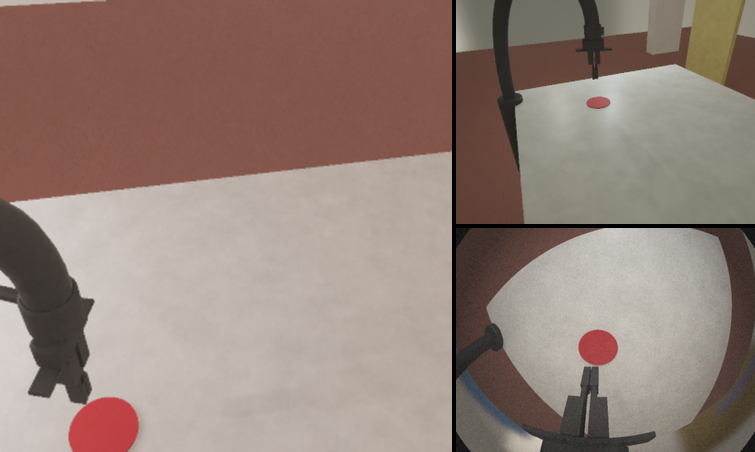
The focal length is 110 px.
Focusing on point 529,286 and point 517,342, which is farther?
point 517,342

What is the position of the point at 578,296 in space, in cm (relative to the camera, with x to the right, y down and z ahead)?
(-5.3, -8.5, 19.7)

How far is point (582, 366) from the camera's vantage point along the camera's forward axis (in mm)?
262

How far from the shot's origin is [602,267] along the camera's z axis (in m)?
0.176

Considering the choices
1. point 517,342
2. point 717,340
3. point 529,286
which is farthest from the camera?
point 717,340

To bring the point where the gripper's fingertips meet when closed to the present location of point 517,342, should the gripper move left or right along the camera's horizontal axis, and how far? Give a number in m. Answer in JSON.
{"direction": "left", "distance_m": 0.219}

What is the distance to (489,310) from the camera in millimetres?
185

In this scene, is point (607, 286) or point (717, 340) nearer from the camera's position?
point (607, 286)

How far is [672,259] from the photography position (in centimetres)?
16.4

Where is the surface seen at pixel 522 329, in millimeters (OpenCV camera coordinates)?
(-207, -26, 217)

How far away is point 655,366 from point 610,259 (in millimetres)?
281

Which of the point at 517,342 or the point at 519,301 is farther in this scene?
the point at 517,342

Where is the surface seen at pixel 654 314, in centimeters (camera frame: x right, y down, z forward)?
(10.5, -5.5, 21.5)

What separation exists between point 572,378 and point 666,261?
37.3cm

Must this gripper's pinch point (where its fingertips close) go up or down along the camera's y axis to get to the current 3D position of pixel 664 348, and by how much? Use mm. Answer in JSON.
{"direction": "up", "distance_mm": 25}

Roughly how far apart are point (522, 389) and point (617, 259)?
2.013 meters

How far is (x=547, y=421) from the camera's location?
5.709 feet

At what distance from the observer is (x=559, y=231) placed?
0.559 m

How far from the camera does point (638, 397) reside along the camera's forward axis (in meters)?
0.324

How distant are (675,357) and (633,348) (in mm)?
141

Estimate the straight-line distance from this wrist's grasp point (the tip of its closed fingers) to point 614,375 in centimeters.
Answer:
13.8

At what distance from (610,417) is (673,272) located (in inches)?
20.80

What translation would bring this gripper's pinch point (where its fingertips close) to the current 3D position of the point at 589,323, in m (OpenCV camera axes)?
(-0.013, -0.080, 0.065)

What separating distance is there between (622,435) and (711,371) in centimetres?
62.5

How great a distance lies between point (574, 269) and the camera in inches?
6.86

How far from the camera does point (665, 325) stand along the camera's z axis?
22.6 centimetres

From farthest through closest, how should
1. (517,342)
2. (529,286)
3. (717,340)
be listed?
(717,340)
(517,342)
(529,286)
